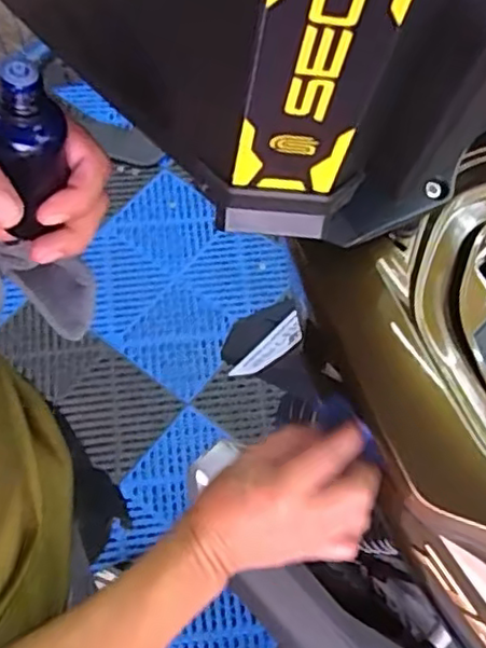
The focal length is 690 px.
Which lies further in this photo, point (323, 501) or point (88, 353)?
point (88, 353)

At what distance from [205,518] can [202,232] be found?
113.6 cm

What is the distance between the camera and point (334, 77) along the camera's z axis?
10.00 inches

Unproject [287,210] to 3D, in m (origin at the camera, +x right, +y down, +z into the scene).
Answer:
(0.022, -0.054, 0.336)

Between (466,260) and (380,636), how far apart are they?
467 mm

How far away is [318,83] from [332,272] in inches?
8.16

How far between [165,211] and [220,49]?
134.1cm

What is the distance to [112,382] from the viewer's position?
1.408 metres

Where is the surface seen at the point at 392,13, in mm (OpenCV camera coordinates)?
(48, -99, 226)

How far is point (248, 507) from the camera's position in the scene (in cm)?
43.3

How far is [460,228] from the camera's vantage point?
0.504m

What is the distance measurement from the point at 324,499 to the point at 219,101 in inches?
9.97

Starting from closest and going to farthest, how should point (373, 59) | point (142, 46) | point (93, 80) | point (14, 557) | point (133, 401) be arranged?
point (373, 59)
point (142, 46)
point (93, 80)
point (14, 557)
point (133, 401)

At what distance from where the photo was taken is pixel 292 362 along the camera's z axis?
0.756m

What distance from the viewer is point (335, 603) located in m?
0.755

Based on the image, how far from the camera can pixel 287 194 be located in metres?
0.325

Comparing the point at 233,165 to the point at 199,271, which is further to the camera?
the point at 199,271

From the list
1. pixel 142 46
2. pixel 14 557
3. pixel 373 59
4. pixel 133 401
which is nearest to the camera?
pixel 373 59

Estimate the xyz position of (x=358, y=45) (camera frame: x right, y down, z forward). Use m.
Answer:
(0.040, -0.094, 0.239)

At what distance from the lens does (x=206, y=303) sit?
4.873 feet

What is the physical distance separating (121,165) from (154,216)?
0.489 ft

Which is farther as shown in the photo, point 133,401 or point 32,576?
point 133,401

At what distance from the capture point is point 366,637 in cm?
74.5
